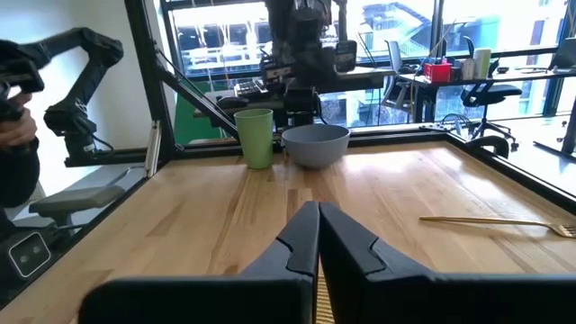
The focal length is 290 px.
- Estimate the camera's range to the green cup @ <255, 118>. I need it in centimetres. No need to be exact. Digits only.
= 62
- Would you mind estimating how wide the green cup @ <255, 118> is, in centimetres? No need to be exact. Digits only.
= 7
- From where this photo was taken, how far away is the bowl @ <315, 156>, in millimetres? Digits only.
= 607
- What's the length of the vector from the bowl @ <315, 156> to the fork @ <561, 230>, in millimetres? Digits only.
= 395
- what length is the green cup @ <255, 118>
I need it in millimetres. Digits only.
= 141
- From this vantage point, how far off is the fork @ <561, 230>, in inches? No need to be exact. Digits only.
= 15
